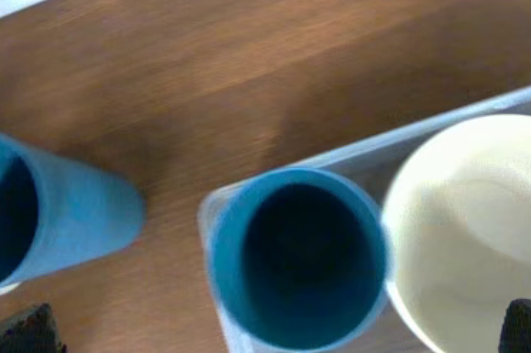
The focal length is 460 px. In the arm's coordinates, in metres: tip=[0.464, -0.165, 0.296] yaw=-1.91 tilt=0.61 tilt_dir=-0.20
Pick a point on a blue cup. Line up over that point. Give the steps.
Blue cup: at (7, 212)
Going straight down, the gripper lands at: (315, 255)
Offset right in the image ≈ -0.220 m
Offset up in the image ≈ 0.029 m
Image right, in the arm's axes = (cos(yaw), sin(yaw)) = (cos(-1.91), sin(-1.91)) = (-0.333, -0.943)
Image up, in the arm's axes = (-sin(yaw), cos(yaw)) = (0.943, -0.333)
Move = offset right × image right + offset up × image up = -0.220 × (-0.333, -0.943) + 0.029 × (0.943, -0.333) = (0.101, 0.198) m
New position = tip + move = (0.464, -0.165) + (0.101, 0.198) = (0.565, 0.033) m
Distance to move = √(0.101² + 0.198²) = 0.222 m
Lined up before moving (within 0.02 m)? 0.222 ≥ 0.02, so no
